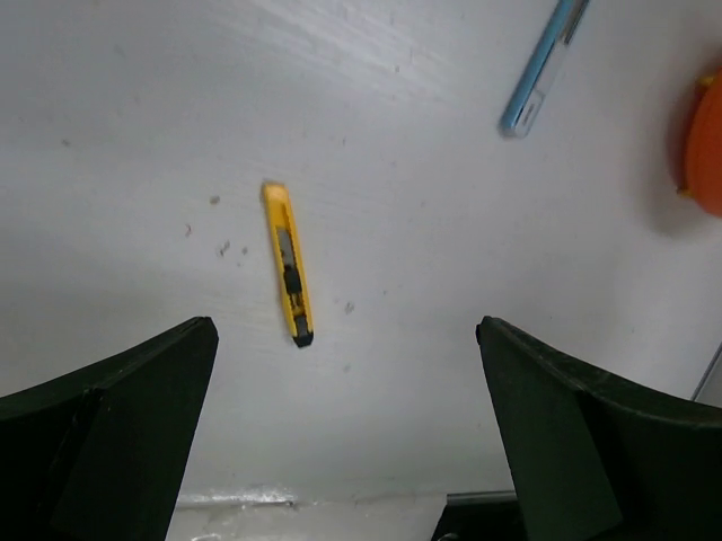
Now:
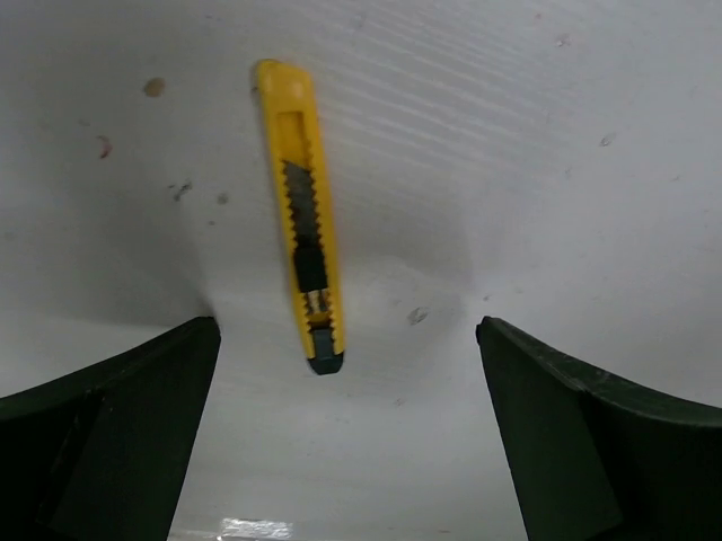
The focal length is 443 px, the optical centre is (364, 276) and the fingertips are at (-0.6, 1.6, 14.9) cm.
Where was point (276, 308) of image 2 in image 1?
[272, 310]
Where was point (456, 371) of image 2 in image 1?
[378, 339]
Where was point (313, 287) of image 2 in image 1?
[294, 291]
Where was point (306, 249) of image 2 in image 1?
[289, 271]
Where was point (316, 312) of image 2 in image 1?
[296, 307]
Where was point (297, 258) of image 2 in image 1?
[285, 276]
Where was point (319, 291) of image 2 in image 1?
[297, 294]
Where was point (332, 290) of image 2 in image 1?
[304, 293]
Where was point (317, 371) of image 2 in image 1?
[298, 345]
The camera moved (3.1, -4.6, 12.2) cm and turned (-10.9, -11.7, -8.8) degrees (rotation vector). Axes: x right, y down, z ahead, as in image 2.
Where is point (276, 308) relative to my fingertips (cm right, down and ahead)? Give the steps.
Same point in image 1: (272, 310)
Lens distortion: small
Without the rotation = (272, 310) rotated by (10.9, 11.7, 8.8) degrees = (366, 218)
Parallax in x = 366 − 276 = 90 px
Pixels from centre = 366 − 364 = 2 px
Depth = (focal length × move right − pixels from centre × move ahead) ÷ parallax = (443 × 3.1 − 2 × 12.2) ÷ 90 = (1373.3 − 24.4) ÷ 90 = 1348.9 ÷ 90 = 15.0 cm
Right of the camera = (x − centre x) × depth ÷ focal length = (276 − 364) × 15.0 ÷ 443 = -3.0 cm
Down from the camera = (y − centre y) × depth ÷ focal length = (308 − 276) × 15.0 ÷ 443 = 1.1 cm
From the fingertips = (right, down, depth) − fingertips = (-3.0, 1.1, 15.0) − (-0.6, 1.6, 14.9) = (-2.4, -0.5, 0.1) cm
Between the fingers? maybe
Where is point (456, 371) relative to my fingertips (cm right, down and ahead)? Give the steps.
Same point in image 1: (378, 339)
Lens distortion: small
Without the rotation = (378, 339) rotated by (10.9, 11.7, 8.8) degrees = (466, 263)
Parallax in y = 263 − 371 = -108 px
Pixels from centre = 263 − 276 = -13 px
Depth = (focal length × move down − pixels from centre × move ahead) ÷ parallax = (443 × (-4.6) − (-13) × 12.2) ÷ (-108) = (-2037.8 − (-158.6)) ÷ (-108) = -1879.2 ÷ (-108) = 17.4 cm
Right of the camera = (x − centre x) × depth ÷ focal length = (456 − 364) × 17.4 ÷ 443 = 3.6 cm
Down from the camera = (y − centre y) × depth ÷ focal length = (371 − 276) × 17.4 ÷ 443 = 3.7 cm
From the fingertips = (right, down, depth) − fingertips = (3.6, 3.7, 17.4) − (-0.6, 1.6, 14.9) = (4.2, 2.1, 2.5) cm
Between the fingers? no
